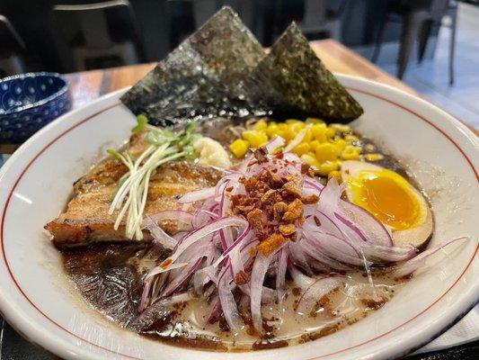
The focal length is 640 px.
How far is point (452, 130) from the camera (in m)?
0.275
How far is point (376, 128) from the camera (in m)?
0.319
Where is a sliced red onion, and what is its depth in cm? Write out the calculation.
Position in the image: (237, 240)
Edge pixels: (148, 273), (456, 240)
Size in the image = sqrt((456 - 148)^2 + (273 - 240)^2) = 310 px
True size: about 11.9 cm
Depth = focal length * true size / size in the image = 640 * 11.9 / 310 = 24.6 cm
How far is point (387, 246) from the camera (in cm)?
25.0
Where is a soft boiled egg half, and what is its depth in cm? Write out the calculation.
Position in the image: (389, 201)
Edge pixels: (343, 162), (429, 237)
Size in the image = sqrt((429 - 343)^2 + (237 - 162)^2) = 114 px
True size: about 4.9 cm
Depth = focal length * true size / size in the image = 640 * 4.9 / 114 = 27.5 cm
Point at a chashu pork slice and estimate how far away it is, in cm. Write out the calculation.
Position in the image: (102, 191)
Edge pixels: (45, 227), (219, 171)
Size in the image = sqrt((219 - 45)^2 + (227 - 171)^2) = 183 px
True size: about 8.1 cm
Depth = focal length * true size / size in the image = 640 * 8.1 / 183 = 28.3 cm
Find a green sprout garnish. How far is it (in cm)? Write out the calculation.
Position in the image: (146, 169)
Edge pixels: (114, 228), (191, 121)
Size in the image = sqrt((191 - 114)^2 + (228 - 121)^2) = 132 px
True size: about 6.1 cm
Depth = focal length * true size / size in the image = 640 * 6.1 / 132 = 29.6 cm
